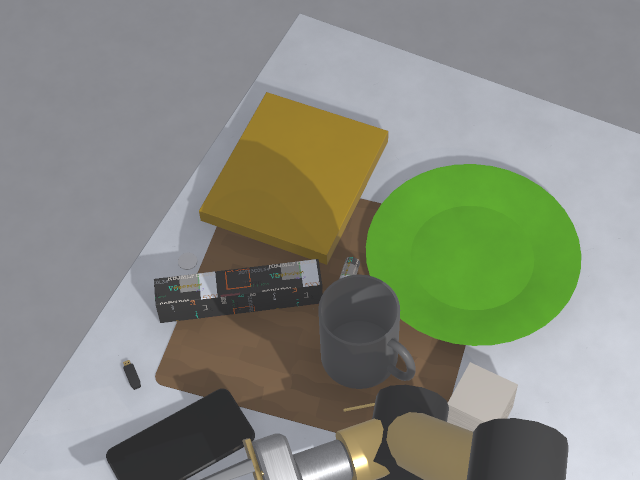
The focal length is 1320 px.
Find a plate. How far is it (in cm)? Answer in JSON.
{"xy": [474, 254], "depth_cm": 162.4}
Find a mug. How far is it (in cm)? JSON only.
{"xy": [361, 322], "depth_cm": 157.6}
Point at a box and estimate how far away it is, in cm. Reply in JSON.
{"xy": [238, 291], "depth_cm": 155.5}
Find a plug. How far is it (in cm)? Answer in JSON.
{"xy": [131, 375], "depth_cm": 154.3}
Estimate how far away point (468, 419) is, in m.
1.459
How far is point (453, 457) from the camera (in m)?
1.159
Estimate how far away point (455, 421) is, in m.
1.480
